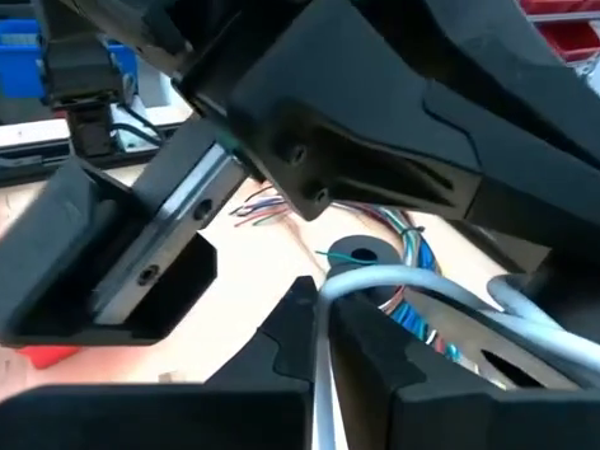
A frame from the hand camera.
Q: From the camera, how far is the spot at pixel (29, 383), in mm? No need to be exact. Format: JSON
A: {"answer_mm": 295}
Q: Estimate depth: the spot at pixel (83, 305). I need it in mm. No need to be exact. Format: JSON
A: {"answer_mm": 86}
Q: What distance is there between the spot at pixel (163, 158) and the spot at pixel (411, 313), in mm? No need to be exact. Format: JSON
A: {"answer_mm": 302}
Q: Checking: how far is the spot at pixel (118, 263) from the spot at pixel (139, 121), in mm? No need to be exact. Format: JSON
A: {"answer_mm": 529}
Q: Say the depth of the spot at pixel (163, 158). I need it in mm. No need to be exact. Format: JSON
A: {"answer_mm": 99}
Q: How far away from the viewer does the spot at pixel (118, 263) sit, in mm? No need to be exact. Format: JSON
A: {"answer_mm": 91}
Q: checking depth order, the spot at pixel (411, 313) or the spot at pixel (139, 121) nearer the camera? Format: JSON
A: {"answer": "spot at pixel (411, 313)"}
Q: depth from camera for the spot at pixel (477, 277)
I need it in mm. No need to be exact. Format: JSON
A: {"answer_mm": 428}
